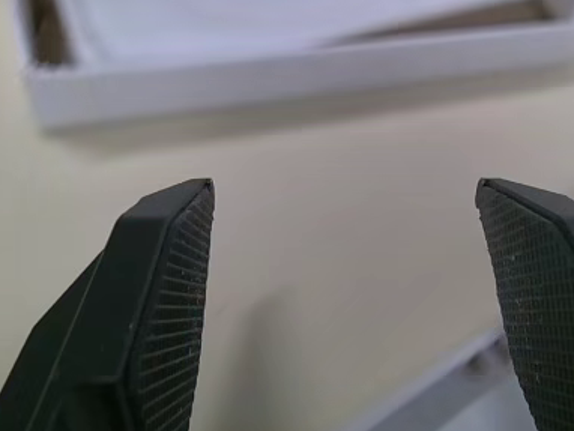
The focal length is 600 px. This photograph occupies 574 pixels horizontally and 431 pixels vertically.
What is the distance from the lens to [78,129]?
0.153 m

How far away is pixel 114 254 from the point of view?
71 millimetres

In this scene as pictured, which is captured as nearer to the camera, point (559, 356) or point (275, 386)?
point (559, 356)

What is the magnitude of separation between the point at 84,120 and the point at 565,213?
0.120 meters

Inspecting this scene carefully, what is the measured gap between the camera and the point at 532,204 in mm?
82

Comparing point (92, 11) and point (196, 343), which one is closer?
point (196, 343)

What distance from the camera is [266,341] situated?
13.1 centimetres

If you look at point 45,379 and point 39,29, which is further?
point 39,29

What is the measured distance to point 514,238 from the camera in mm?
88

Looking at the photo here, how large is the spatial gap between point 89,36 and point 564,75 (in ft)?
0.532

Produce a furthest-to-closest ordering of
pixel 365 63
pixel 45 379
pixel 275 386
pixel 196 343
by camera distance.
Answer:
pixel 365 63 → pixel 275 386 → pixel 196 343 → pixel 45 379

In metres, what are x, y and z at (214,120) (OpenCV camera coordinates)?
(-0.020, -0.026, 0.162)

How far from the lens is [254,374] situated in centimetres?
12.7

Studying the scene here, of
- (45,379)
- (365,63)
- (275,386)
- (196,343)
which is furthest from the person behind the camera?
(365,63)

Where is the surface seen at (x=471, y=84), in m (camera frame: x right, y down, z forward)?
(0.061, -0.043, 0.193)

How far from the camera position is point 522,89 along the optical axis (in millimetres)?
199

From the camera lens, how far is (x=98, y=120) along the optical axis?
154mm

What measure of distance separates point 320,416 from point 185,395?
0.057 m

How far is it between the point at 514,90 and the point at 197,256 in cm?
15.0

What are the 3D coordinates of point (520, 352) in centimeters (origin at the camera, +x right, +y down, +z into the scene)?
(3.4, 2.0, 8.9)

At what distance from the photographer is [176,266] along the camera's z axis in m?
0.076

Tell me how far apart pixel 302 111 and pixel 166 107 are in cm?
3.9
